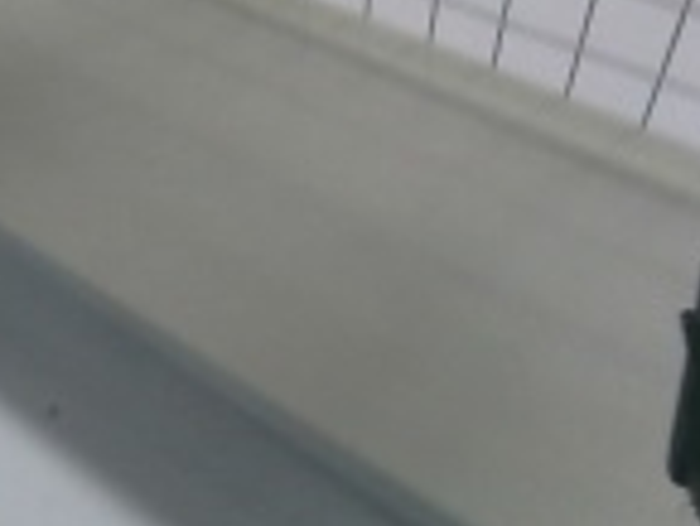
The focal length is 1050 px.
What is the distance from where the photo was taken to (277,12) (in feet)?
1.267

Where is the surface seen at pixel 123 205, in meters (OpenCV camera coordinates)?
(-0.070, -0.018, 0.320)

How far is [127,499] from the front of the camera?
0.273 metres

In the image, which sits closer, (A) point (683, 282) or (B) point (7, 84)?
(A) point (683, 282)

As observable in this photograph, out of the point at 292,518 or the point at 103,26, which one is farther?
the point at 103,26

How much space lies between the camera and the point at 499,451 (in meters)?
0.273

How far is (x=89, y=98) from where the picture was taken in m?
0.352

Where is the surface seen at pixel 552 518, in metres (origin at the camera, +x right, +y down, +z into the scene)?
(0.046, 0.060, 0.262)

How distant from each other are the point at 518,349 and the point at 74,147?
0.152m

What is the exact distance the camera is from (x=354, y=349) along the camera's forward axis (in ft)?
0.950

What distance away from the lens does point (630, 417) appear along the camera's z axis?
0.283 meters

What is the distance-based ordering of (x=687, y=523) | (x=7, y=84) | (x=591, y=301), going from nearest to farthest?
(x=687, y=523), (x=591, y=301), (x=7, y=84)

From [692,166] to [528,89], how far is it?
0.056 meters

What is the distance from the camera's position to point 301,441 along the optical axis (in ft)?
0.911

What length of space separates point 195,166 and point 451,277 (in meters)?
0.087

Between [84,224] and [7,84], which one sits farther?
[7,84]

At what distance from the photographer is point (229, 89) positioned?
0.357 meters

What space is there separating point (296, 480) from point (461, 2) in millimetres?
213

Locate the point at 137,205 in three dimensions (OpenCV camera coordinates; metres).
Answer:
(-0.066, -0.018, 0.320)

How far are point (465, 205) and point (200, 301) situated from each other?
0.284ft

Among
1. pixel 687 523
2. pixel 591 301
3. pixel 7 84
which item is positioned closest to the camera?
pixel 687 523

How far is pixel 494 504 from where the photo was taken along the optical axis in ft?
0.864

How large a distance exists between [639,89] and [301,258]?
0.146 metres
